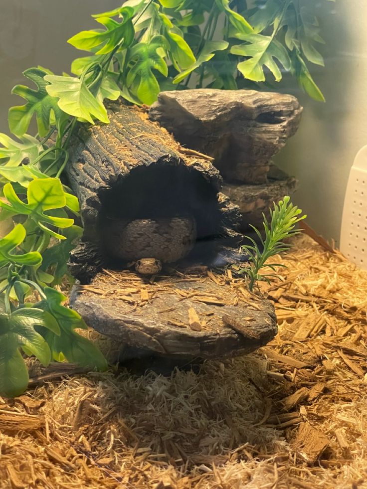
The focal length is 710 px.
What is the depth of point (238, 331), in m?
0.517
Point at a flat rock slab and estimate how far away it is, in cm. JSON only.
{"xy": [176, 313], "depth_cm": 52.8}
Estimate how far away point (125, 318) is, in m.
0.517
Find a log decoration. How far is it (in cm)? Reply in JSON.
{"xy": [160, 215], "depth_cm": 59.7}
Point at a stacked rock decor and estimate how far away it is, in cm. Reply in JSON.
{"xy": [236, 139], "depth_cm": 73.1}
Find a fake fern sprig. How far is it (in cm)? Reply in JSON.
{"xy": [271, 241], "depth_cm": 57.8}
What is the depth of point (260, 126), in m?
0.725
